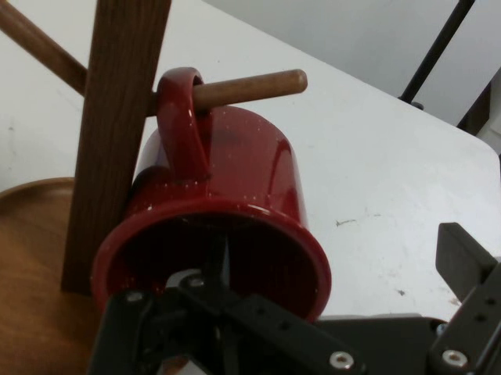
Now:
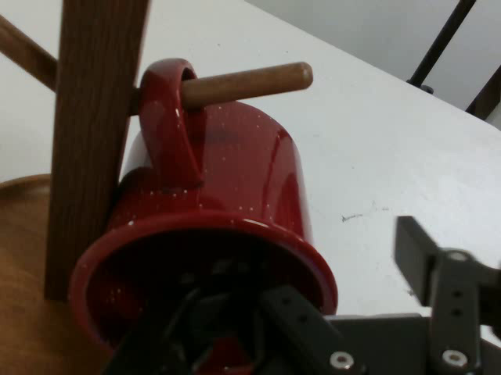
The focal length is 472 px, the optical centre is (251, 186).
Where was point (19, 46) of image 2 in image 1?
[53, 55]
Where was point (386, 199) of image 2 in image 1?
[378, 206]
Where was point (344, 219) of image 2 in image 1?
[338, 223]
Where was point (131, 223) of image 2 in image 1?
[149, 208]
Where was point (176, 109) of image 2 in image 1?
[189, 110]
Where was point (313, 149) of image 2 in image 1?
[309, 159]
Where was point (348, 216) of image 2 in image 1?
[342, 221]
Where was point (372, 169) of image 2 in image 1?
[365, 178]
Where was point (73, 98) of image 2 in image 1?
[100, 100]
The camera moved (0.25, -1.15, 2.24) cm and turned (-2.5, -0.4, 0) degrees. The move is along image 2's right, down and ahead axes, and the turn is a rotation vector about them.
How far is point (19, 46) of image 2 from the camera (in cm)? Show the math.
Same point in image 1: (53, 55)
Lens distortion: small
Corrected for the turn = (53, 55) rotated by (2.5, 0.4, 0) degrees = (54, 33)
Parallax in x = 54 - 19 = 35 px
Pixels from centre = 54 - 251 = -197 px
Depth = (focal length · move right - pixels from centre · move ahead) / parallax = (472 · 0.25 - (-197) · 2.24) / 35 = (118 - (-441.28)) / 35 = 559.28 / 35 = 16.0 cm
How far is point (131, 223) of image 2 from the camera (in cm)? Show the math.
Same point in image 1: (149, 208)
Lens distortion: small
Corrected for the turn = (149, 208) rotated by (2.5, 0.4, 0) degrees = (153, 187)
Parallax in y = 187 - 223 = -36 px
Pixels from centre = 187 - 186 = 1 px
Depth = (focal length · move down - pixels from centre · move ahead) / parallax = (472 · (-1.15) - 1 · 2.24) / (-36) = (-542.8 - 2.24) / (-36) = -545.04 / (-36) = 15.1 cm
